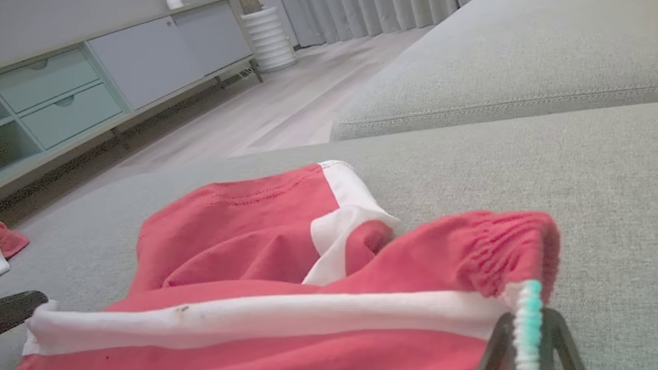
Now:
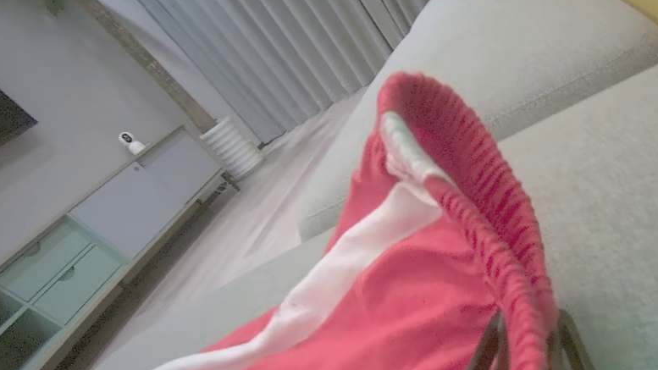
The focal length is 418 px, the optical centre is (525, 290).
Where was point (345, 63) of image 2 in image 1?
[408, 0]
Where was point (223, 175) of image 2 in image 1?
[251, 62]
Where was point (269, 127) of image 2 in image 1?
[311, 32]
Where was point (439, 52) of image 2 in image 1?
[511, 20]
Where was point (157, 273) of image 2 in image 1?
[153, 133]
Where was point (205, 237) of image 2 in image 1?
[213, 115]
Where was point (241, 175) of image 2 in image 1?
[268, 68]
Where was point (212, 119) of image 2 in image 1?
[258, 4]
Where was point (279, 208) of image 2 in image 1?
[297, 113]
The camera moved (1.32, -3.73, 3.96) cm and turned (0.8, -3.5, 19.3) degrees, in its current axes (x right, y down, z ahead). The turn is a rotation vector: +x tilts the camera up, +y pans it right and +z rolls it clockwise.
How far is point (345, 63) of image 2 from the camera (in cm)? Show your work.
In image 1: (408, 0)
Lens distortion: small
Corrected for the turn = (408, 0) rotated by (-0.8, 3.5, -19.3) degrees = (351, 63)
Disparity in x = 351 - 345 = 6 px, too small to triangulate
Depth by eye ≈ 329.9 cm
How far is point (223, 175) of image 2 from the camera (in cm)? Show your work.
In image 1: (251, 62)
Lens distortion: small
Corrected for the turn = (251, 62) rotated by (-0.8, 3.5, -19.3) degrees = (232, 173)
Disparity in x = 232 - 223 = 9 px, too small to triangulate
Depth by eye ≈ 278.2 cm
